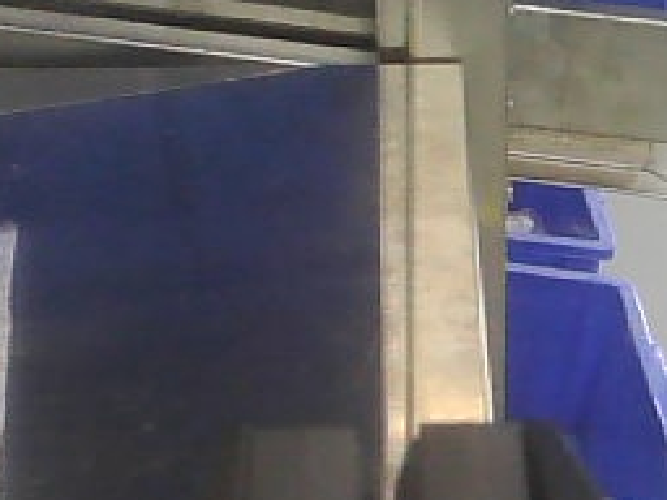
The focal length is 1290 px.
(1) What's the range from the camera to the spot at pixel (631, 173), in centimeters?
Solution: ~70.8 centimeters
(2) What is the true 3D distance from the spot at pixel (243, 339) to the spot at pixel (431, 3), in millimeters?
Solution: ~247 millimeters
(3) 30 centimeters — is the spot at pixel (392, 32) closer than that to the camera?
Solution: no
